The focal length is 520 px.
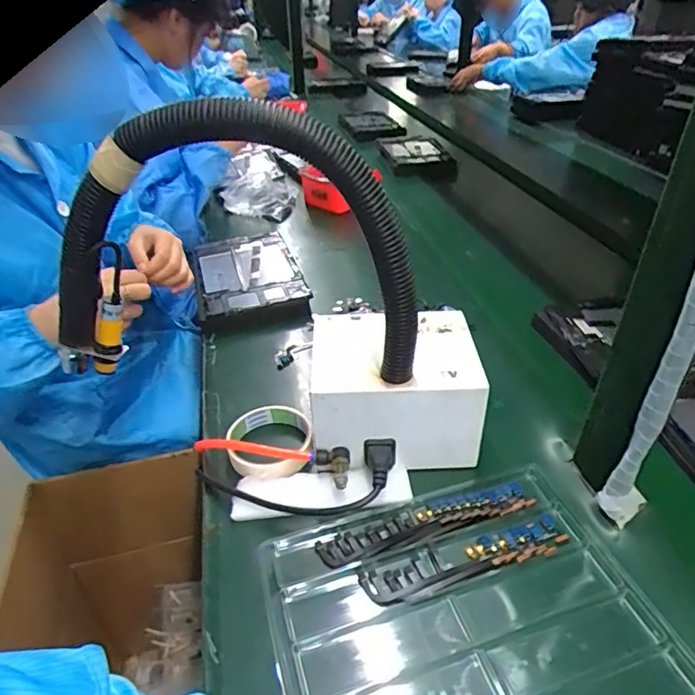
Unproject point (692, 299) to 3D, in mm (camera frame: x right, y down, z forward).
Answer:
(221, -31, 331)

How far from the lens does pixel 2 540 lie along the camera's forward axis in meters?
1.153

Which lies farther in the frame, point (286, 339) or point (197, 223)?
point (197, 223)

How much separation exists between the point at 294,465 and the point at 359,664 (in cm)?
18.2

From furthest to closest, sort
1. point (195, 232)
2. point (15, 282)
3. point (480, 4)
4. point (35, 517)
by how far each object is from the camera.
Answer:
point (480, 4)
point (195, 232)
point (35, 517)
point (15, 282)

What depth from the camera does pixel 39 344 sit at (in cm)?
55.0

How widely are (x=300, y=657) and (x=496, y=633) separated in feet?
0.464

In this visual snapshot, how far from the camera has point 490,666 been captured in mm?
358

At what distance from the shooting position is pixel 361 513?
461 mm

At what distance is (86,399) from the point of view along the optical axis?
0.688 m

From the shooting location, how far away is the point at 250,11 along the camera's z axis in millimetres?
2002

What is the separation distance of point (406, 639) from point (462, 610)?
0.048 meters

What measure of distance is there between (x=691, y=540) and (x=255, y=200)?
0.900 metres

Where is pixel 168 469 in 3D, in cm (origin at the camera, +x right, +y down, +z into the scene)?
(-29.2, 19.9, 84.1)

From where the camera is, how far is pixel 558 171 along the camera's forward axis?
1.573 metres

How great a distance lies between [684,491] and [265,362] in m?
0.457

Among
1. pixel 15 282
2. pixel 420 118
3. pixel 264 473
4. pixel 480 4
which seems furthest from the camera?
pixel 420 118

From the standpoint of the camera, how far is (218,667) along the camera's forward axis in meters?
0.358

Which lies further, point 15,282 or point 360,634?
point 15,282

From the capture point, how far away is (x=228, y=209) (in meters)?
1.054

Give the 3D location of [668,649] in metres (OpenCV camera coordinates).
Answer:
(0.226, 0.213, 0.363)

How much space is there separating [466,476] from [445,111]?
2.323 metres

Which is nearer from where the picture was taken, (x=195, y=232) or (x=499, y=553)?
(x=499, y=553)
